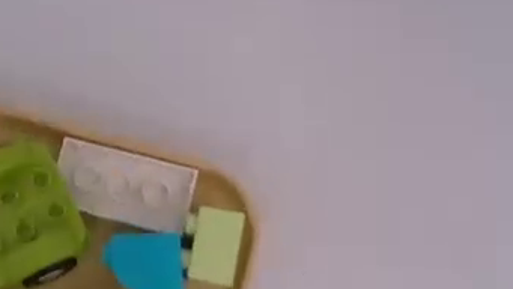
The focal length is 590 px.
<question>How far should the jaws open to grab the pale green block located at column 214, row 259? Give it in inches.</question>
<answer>~0.7 in.</answer>
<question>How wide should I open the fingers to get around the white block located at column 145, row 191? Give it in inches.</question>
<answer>~1.3 in.</answer>
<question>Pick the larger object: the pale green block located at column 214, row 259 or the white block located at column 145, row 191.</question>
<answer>The white block.</answer>
